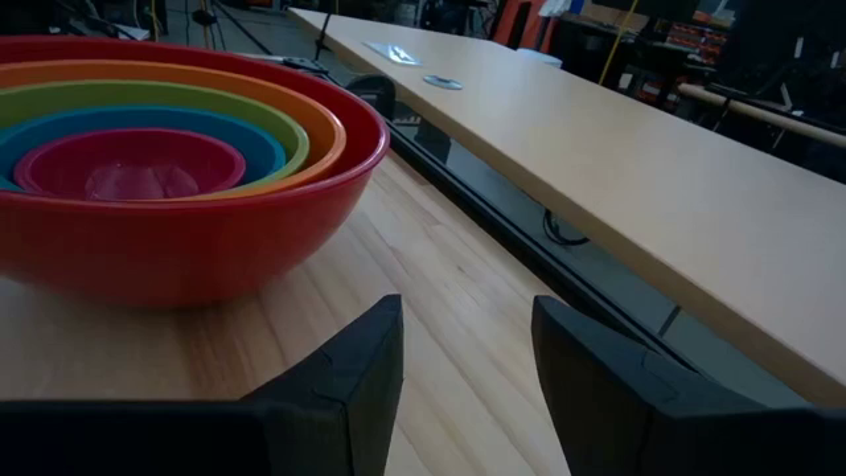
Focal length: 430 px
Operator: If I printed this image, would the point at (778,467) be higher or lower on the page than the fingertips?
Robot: lower
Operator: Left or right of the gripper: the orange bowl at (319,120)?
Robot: left
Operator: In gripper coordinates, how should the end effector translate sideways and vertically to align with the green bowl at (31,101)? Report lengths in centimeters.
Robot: left by 25.8cm, then up by 4.4cm
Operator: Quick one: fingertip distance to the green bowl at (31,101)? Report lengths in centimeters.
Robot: ~32.0cm
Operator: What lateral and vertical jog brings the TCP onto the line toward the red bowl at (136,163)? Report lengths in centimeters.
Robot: left by 21.2cm, then up by 0.2cm
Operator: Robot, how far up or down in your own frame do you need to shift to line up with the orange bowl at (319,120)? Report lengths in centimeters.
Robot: up by 2.8cm
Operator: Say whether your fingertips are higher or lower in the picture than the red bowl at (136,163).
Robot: lower
